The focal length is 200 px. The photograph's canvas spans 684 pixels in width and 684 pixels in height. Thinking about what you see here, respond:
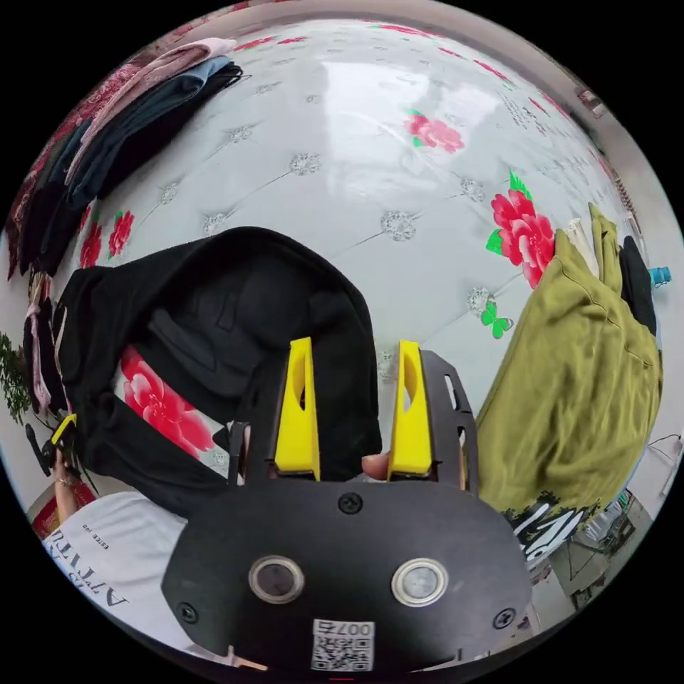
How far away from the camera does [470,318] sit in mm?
184

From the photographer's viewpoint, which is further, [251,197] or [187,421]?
[187,421]

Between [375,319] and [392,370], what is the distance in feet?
0.17

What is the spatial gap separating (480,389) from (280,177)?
1.062 ft

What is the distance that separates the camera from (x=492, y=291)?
18.0cm

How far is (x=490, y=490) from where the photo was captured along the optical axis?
0.616ft

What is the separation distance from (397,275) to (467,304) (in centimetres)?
8.3

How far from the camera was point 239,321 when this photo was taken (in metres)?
0.18

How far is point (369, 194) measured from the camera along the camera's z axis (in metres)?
0.17

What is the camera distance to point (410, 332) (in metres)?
0.18

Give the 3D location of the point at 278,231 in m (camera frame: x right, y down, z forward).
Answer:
(-0.063, -0.115, 0.171)

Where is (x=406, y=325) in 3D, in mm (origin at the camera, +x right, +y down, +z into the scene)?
(61, -22, 184)

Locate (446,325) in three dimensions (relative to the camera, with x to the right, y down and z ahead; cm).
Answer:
(10.4, -2.3, 18.5)

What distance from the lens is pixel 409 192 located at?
16.5cm

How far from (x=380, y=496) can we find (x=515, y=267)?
275mm

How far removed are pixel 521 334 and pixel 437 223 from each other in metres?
0.16

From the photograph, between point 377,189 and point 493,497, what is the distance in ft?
1.42

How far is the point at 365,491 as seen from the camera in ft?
0.15

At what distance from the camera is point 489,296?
18.1cm
